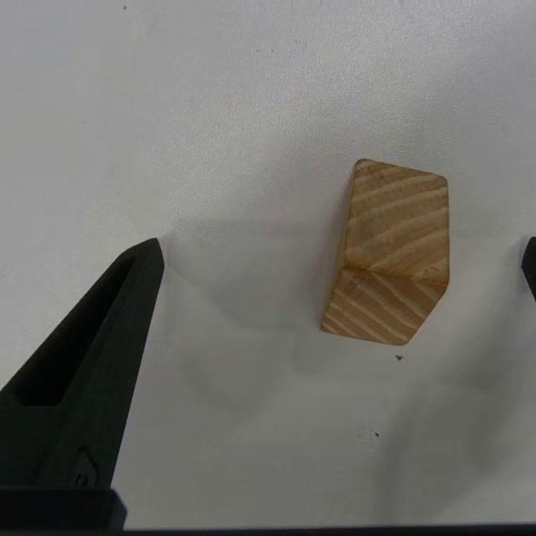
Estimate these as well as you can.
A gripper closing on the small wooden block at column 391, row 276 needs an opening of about 25 millimeters.
